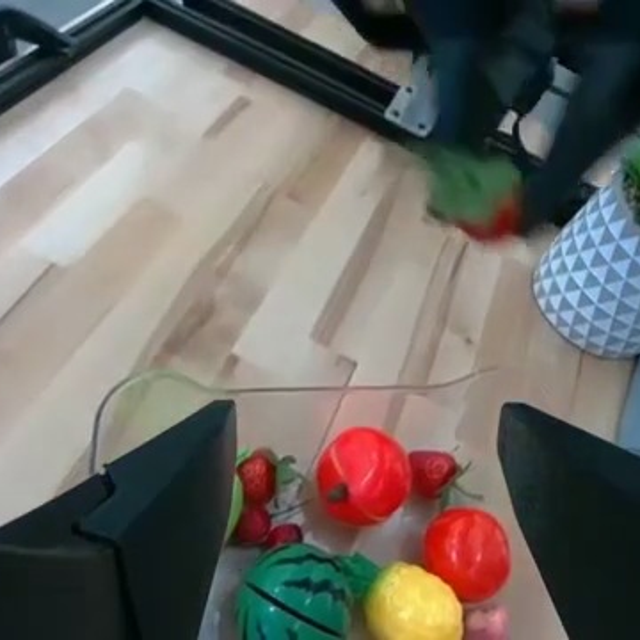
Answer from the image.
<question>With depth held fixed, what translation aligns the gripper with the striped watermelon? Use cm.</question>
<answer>left 2.1 / down 16.6</answer>
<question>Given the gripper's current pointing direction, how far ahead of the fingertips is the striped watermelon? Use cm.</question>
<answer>12.2</answer>
